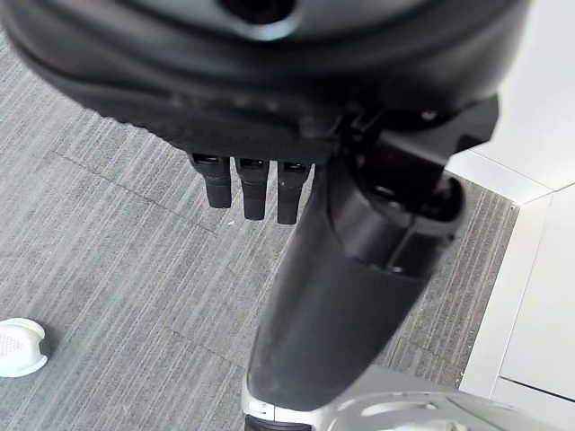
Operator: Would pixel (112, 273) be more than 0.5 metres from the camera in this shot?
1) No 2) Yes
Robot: 2)
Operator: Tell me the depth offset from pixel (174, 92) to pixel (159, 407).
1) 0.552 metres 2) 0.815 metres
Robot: 1)
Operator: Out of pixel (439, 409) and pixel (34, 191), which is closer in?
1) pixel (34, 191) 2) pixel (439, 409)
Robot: 2)
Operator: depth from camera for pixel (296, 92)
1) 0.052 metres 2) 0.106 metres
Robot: 1)
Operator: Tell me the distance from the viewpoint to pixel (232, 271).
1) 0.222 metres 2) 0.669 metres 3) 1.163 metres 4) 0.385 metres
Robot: 2)
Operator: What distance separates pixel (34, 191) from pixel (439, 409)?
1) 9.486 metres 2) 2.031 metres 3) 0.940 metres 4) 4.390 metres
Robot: 3)
